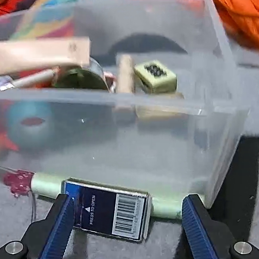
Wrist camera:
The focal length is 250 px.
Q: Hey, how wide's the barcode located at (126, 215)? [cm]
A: 1.4
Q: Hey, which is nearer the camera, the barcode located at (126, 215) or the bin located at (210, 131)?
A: bin
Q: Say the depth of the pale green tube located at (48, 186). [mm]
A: 144
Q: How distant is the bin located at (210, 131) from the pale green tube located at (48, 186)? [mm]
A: 103
